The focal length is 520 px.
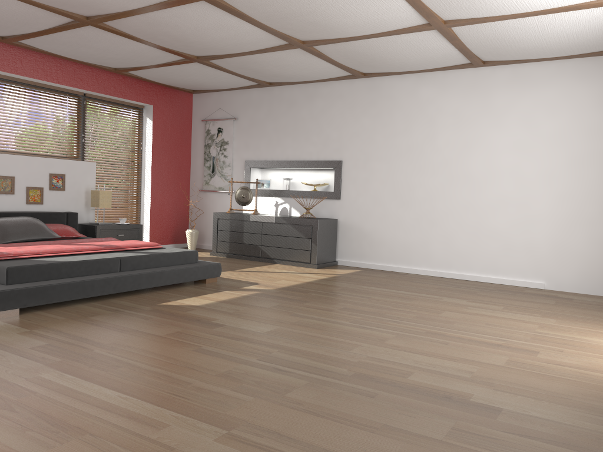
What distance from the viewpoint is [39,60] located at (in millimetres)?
6065

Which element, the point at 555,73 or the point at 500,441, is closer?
the point at 500,441

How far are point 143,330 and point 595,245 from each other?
4497 mm

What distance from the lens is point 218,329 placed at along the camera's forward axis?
3.33 meters

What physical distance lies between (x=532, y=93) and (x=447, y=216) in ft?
5.23

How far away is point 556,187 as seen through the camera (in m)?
5.49

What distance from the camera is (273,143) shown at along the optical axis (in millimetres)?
7397

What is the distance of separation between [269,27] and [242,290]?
237cm

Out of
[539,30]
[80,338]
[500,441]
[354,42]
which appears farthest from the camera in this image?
[354,42]

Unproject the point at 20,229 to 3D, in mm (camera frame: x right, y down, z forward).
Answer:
(-2741, 32, 5090)

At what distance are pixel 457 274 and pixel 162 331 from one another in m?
3.87

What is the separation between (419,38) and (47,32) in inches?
140

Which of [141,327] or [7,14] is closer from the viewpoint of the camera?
[141,327]

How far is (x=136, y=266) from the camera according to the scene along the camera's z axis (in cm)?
444

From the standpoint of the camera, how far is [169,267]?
468cm

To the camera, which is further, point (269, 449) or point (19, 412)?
point (19, 412)

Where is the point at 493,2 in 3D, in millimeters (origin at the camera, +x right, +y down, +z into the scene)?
(1386, -1616, 3777)

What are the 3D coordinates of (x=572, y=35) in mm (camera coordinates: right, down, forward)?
(2288, -1612, 4405)

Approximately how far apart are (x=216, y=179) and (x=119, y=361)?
5.50m

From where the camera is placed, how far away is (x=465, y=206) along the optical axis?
19.6ft

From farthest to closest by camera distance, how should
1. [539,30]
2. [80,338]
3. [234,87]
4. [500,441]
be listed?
1. [234,87]
2. [539,30]
3. [80,338]
4. [500,441]

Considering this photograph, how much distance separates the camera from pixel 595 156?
17.3 ft

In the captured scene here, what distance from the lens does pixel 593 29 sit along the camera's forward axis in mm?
4282
